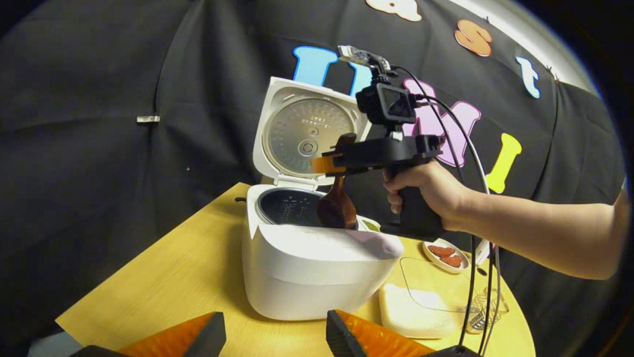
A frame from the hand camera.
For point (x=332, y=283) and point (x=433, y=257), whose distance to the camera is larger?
point (x=433, y=257)
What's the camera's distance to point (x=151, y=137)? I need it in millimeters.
732
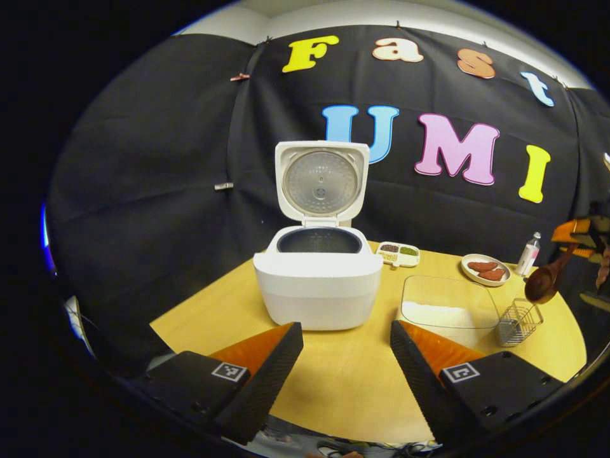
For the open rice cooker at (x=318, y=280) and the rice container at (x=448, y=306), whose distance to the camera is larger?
rice container
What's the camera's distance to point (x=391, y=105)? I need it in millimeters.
624
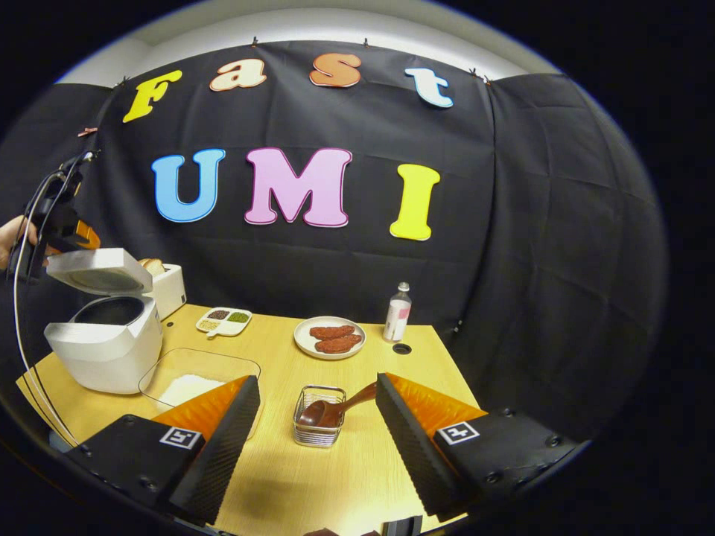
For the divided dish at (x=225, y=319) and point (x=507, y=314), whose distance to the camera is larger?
point (x=507, y=314)
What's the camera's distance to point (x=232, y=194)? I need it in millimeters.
698
